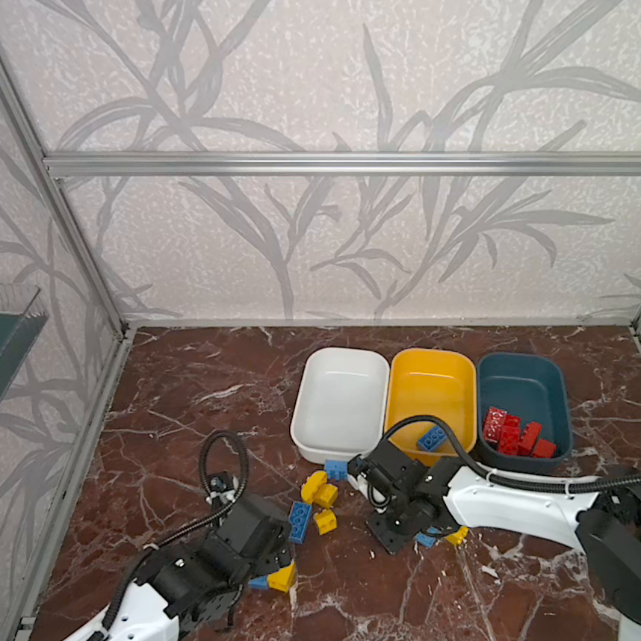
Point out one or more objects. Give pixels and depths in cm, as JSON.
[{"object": "yellow square brick beside curved", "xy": [326, 495], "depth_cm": 94.5}]
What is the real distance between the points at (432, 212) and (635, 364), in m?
0.54
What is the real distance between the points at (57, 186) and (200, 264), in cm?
28.9
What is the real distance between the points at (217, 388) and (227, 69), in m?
0.58
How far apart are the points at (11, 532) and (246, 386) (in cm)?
47.0
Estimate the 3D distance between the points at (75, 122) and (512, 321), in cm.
94.0
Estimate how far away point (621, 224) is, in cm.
108.8
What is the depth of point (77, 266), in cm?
109.8
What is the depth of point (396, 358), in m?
1.08
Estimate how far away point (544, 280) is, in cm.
119.6
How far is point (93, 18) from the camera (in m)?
0.80
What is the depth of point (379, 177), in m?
1.00
